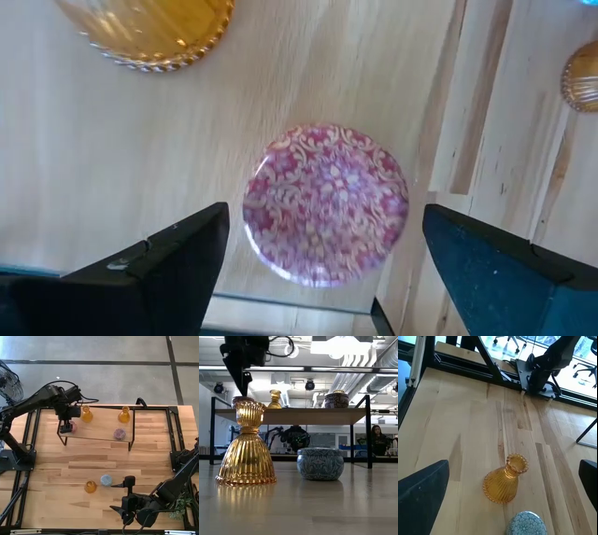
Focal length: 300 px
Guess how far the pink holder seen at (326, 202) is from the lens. Around 103mm.
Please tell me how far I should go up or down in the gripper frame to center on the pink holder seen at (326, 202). 10mm up in the wrist view.
